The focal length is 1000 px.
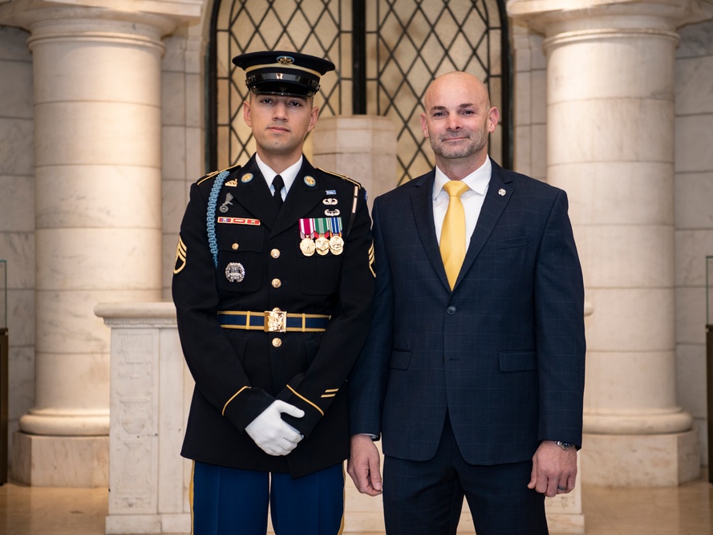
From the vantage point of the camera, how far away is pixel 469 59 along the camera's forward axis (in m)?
8.42

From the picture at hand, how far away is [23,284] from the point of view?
7679 millimetres

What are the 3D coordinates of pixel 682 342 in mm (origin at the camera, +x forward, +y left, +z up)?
(7706, -2521, -584)

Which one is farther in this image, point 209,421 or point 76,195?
point 76,195

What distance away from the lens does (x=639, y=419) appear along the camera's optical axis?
690cm

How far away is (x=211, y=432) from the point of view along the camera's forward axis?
3.03 m

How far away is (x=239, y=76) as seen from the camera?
8.42 metres

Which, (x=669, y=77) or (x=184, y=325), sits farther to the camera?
(x=669, y=77)

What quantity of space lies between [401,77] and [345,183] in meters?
5.40

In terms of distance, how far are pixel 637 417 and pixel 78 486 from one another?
12.7 ft

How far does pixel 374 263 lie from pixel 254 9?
5814 mm

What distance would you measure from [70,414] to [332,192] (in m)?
4.38

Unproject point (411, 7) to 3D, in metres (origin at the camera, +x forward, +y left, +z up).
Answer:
(8.49, -0.47, 2.21)

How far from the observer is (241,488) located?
301 centimetres

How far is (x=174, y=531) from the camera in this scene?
536 cm

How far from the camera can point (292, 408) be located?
2.87 m

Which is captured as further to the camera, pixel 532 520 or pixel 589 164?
pixel 589 164

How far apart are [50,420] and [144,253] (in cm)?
132

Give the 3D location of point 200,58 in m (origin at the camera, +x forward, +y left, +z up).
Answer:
(8.08, 1.25, 1.69)

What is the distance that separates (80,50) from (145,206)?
1.15 m

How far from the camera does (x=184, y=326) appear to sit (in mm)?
2992
